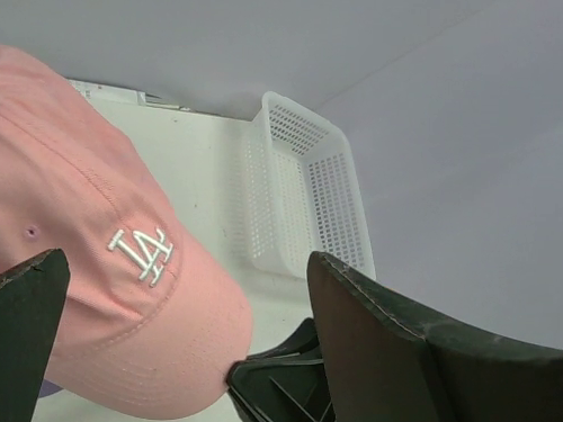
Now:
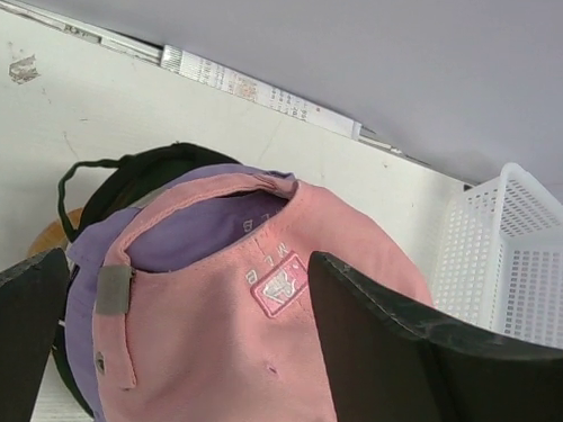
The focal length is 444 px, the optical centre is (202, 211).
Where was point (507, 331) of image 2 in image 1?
[321, 228]
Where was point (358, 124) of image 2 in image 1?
[142, 93]
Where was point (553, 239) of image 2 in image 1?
[328, 146]
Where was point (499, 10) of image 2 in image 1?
out of view
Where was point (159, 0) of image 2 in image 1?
out of view
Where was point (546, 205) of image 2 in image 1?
[310, 120]
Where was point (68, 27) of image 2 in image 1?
out of view
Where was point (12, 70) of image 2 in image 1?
out of view
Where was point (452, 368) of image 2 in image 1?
on the gripper
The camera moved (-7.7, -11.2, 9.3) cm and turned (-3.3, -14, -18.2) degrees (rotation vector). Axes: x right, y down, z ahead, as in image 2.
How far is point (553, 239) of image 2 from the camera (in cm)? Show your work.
In image 1: (328, 146)
Lens distortion: too large to triangulate
Depth by eye ~ 75.0 cm
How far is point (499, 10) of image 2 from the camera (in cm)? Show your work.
In image 1: out of view, so can't triangulate
Depth by eye ~ 38.9 cm
